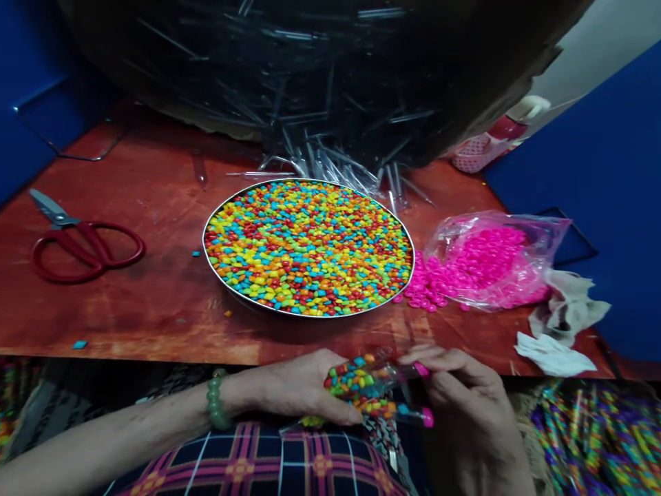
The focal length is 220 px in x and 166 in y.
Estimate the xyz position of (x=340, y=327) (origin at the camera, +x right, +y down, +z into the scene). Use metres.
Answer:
(0.013, 0.139, 0.280)

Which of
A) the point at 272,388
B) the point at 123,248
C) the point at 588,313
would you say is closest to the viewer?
the point at 272,388

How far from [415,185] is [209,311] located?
0.52 meters

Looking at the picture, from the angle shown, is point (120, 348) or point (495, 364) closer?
point (120, 348)

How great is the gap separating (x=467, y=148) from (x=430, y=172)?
0.14m

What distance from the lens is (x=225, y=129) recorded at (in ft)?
1.42

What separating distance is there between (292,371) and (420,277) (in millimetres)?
255

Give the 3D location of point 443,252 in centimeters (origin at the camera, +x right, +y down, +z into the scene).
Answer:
(20.3, 1.1, 39.0)

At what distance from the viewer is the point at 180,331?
236 millimetres

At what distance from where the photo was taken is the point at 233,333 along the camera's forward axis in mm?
247

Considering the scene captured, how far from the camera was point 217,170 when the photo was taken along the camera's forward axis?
15.31 inches

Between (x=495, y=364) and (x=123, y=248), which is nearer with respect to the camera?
(x=123, y=248)

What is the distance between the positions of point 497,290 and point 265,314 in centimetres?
37.6

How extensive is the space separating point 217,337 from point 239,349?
3.2 cm

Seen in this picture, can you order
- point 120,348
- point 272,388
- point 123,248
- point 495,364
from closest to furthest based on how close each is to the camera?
1. point 272,388
2. point 120,348
3. point 123,248
4. point 495,364

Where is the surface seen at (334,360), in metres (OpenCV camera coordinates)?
(0.004, 0.146, 0.205)

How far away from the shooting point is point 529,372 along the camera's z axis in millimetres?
311

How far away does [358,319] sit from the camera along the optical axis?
0.959 feet

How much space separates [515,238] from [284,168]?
1.588 feet

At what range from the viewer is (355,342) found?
275mm

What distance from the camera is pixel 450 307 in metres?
0.34

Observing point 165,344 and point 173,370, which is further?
point 173,370

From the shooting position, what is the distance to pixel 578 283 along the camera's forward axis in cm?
35.8
